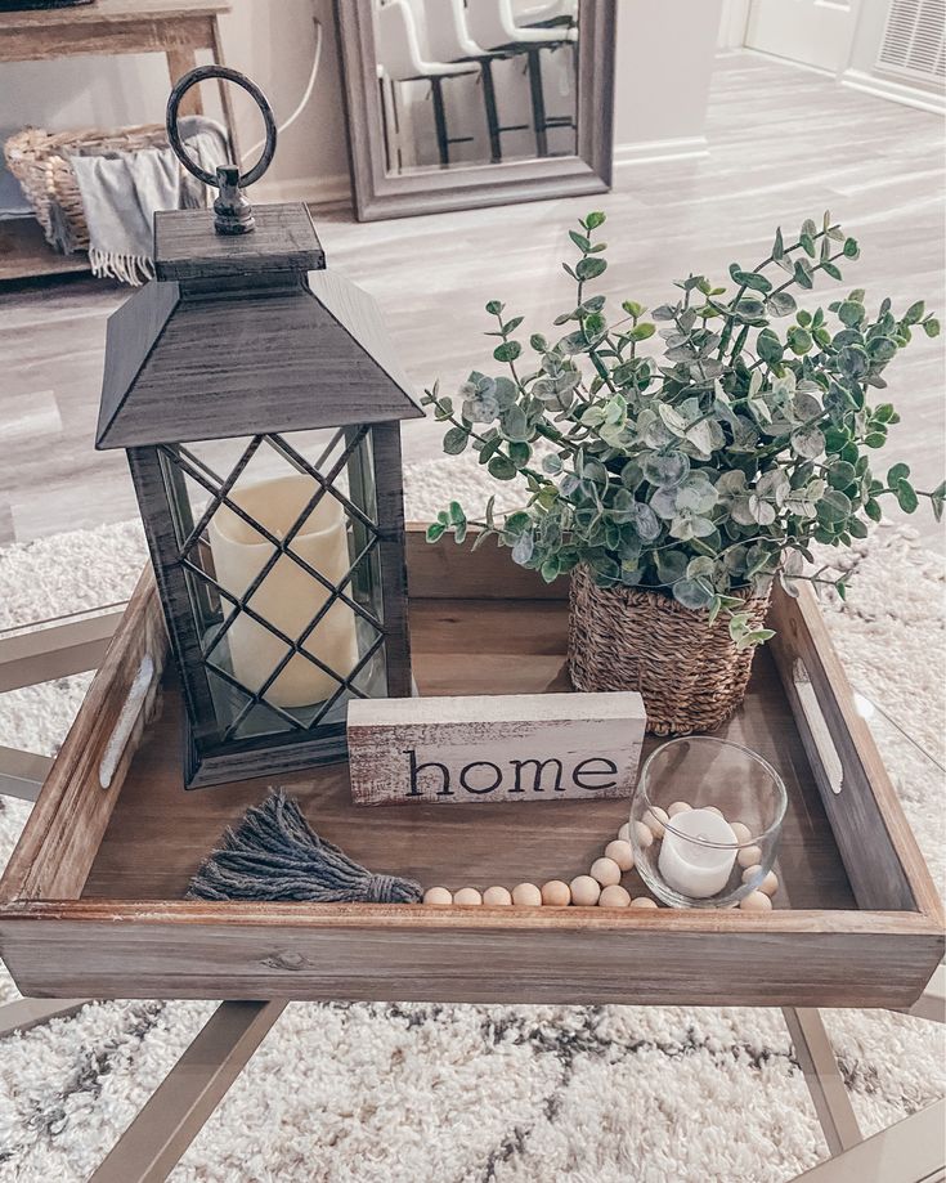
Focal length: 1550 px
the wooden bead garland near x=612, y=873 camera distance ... 79 cm
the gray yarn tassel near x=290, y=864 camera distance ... 79 cm
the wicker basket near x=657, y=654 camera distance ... 84 cm
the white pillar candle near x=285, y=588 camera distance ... 81 cm
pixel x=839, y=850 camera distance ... 82 cm
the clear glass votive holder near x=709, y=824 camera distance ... 80 cm
